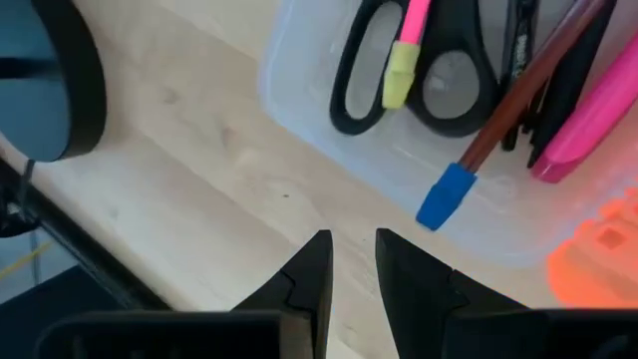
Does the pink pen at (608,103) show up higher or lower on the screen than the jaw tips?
In the image, the pink pen at (608,103) appears higher than the jaw tips.
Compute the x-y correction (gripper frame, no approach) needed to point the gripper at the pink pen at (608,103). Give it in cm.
Go 8.7 cm right and 4.4 cm up.
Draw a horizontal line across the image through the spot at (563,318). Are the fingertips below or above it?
In the image, the fingertips are above the spot at (563,318).
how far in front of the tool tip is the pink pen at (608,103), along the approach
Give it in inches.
0.6 in from the fingertips.
